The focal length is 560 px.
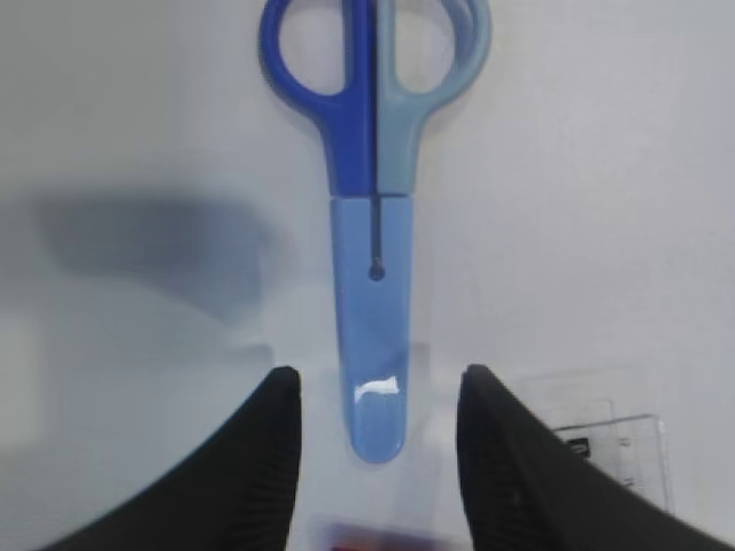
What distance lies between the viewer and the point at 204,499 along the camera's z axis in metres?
0.07

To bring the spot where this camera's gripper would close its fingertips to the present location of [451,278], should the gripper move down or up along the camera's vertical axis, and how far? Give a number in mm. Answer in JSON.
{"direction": "up", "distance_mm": 26}

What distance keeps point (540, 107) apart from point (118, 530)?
0.395 ft

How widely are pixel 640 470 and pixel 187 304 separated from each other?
12.5 centimetres

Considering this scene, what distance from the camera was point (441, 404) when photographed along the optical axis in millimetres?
148

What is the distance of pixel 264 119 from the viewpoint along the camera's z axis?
13.9cm

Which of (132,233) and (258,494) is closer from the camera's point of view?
(258,494)

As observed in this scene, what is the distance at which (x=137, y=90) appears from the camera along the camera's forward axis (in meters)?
0.14

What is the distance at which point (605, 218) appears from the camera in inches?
5.50

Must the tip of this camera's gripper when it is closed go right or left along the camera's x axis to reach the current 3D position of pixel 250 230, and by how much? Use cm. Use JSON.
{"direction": "left", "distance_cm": 3.2}

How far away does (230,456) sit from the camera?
8.3cm

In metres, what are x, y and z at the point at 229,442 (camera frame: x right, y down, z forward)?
(-0.021, 0.028, 0.087)

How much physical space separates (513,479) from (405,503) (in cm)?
8.1

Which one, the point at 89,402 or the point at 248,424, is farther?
the point at 89,402

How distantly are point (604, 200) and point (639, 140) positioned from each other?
0.02m

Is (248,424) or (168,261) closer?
(248,424)

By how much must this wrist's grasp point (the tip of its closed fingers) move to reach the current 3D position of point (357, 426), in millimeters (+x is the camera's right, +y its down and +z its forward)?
(-5, 12, 26)

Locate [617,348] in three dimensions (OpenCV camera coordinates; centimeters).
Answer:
(6.3, 2.3, 14.4)

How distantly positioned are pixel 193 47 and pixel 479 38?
6.8 centimetres

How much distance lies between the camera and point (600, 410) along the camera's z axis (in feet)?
0.48

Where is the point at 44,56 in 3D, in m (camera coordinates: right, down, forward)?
(-0.079, -0.049, 0.139)

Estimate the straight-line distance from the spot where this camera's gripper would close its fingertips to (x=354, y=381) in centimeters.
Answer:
2.6

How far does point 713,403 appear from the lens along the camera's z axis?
5.72 inches

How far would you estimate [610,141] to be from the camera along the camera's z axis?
137 mm

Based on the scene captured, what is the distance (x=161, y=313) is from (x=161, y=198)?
3.0 cm
